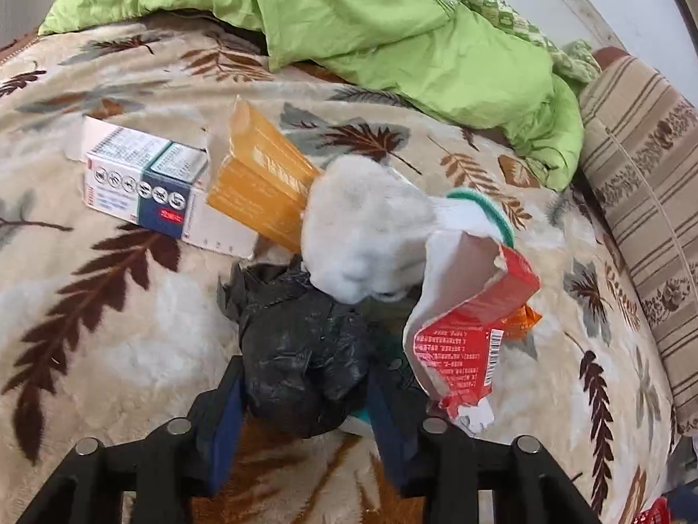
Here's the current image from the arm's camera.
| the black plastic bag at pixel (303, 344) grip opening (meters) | 0.044 |
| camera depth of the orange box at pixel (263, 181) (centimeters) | 12.6 |
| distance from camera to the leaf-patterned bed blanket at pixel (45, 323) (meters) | 0.112 |
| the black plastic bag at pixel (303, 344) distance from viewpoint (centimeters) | 10.3 |
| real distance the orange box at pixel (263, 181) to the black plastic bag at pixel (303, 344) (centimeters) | 6.7 |
